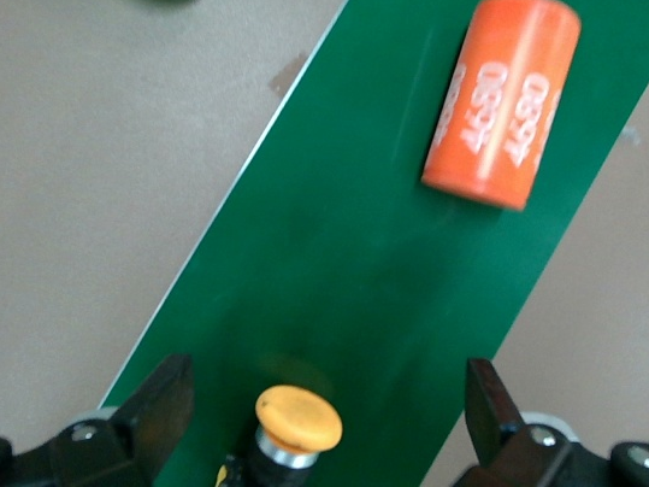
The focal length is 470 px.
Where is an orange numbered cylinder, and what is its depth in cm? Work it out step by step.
Position in the image: (512, 68)
Edge pixels: (452, 80), (554, 112)
Span in pixels = sqrt((554 - 452)^2 + (112 - 80)^2) = 107 px
Real span ≈ 4.5 cm
Distance from the camera = focal length * real span / span in pixels = 470 * 4.5 / 107 = 19.8 cm
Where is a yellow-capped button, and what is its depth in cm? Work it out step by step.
Position in the image: (295, 417)
Edge pixels: (257, 400), (339, 441)
Span in pixels = sqrt((339 - 257)^2 + (441 - 400)^2) = 92 px
Real span ≈ 3.8 cm
Distance from the camera = focal length * real span / span in pixels = 470 * 3.8 / 92 = 19.4 cm
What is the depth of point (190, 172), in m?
0.264
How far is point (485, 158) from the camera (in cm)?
19.2
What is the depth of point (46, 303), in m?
0.254
